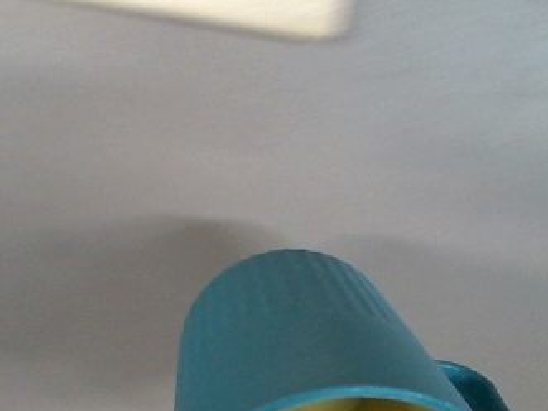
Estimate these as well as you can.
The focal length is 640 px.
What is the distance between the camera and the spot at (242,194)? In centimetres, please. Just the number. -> 28
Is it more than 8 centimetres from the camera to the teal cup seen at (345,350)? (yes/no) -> yes
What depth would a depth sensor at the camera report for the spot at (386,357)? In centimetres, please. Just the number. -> 14
